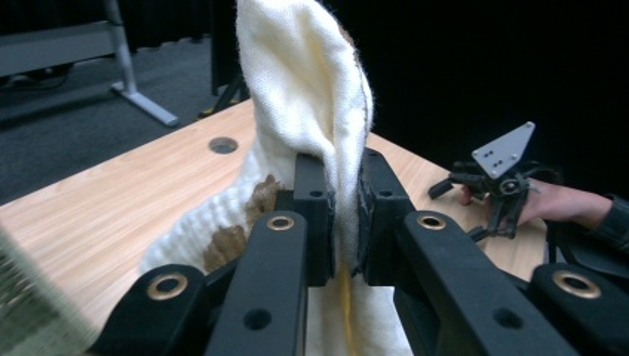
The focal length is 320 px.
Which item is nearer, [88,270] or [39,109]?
[88,270]

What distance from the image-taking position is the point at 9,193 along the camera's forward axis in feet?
3.933

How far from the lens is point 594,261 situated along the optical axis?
0.449m

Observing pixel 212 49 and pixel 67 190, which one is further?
pixel 212 49

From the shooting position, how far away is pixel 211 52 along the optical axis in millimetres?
1469

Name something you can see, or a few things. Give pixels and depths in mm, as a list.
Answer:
- cloth [312,95]: 109 mm

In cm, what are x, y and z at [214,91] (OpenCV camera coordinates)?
(-48.6, -42.2, 155.9)

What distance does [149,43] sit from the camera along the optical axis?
7.132 ft

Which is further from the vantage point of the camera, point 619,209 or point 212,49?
point 212,49

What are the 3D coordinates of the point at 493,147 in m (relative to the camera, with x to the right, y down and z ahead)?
(0.243, -0.042, 0.437)

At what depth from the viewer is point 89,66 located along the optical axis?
2026 millimetres

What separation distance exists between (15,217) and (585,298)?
52.5 centimetres

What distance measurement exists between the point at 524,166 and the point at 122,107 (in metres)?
1.905

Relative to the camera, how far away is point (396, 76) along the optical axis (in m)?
0.741

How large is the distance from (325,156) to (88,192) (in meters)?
0.454

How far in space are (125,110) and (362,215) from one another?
1969 mm

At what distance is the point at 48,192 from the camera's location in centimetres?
42.1

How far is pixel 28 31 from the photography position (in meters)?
1.457
